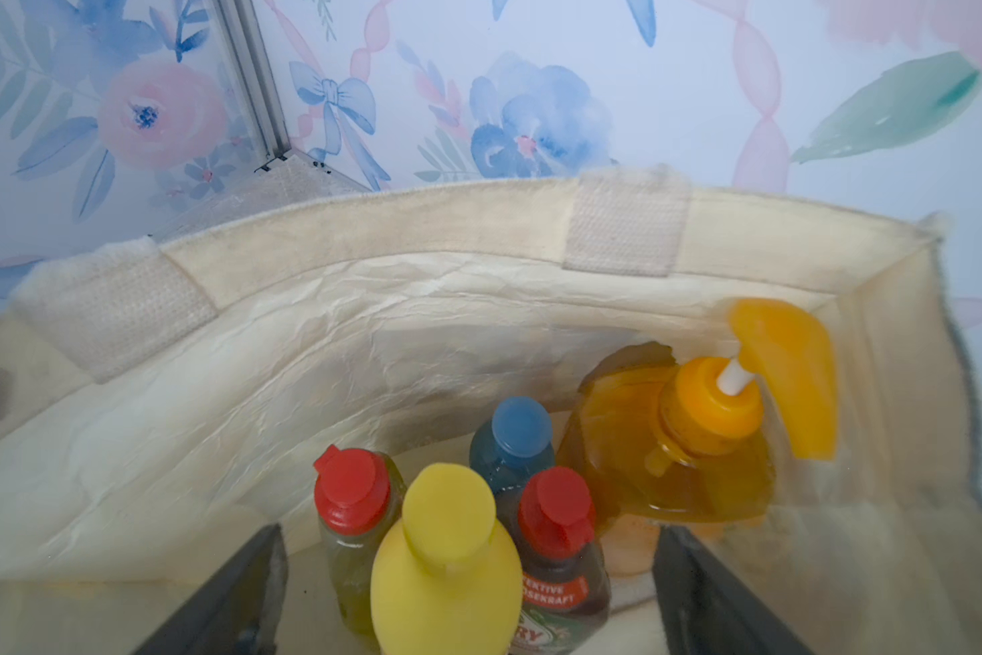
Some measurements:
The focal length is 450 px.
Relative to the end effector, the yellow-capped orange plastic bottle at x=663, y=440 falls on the right.
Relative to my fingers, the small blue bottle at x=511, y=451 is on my right.
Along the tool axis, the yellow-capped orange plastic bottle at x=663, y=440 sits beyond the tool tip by 4 in.
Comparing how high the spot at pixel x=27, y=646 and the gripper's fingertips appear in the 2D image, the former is lower.
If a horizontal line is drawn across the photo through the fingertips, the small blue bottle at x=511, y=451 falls above it.
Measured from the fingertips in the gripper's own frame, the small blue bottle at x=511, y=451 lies 1 in to the right, 3 in down and 4 in forward.
